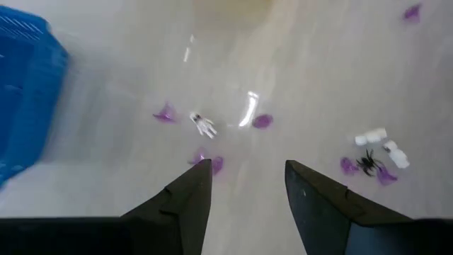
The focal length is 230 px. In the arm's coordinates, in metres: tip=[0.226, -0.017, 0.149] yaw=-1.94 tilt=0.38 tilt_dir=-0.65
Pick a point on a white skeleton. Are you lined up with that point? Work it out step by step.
White skeleton: at (205, 127)
Where the gripper would land: (222, 148)
Gap right in the picture ≈ -0.020 m
Gap up in the picture ≈ 0.026 m
Picture right, in the arm's axes = (cos(yaw), sin(yaw)) = (cos(-1.94), sin(-1.94)) = (-0.361, -0.933)
Picture up, in the arm's axes = (-sin(yaw), cos(yaw)) = (0.933, -0.361)
Move = gap right × picture right + gap up × picture up = -0.020 × (-0.361, -0.933) + 0.026 × (0.933, -0.361) = (0.031, 0.009) m
New position = tip + move = (0.226, -0.017) + (0.031, 0.009) = (0.257, -0.008) m
Distance to move = √(0.031² + 0.009²) = 0.032 m
Lined up (within 0.02 m)? 0.032 ≥ 0.02, so no
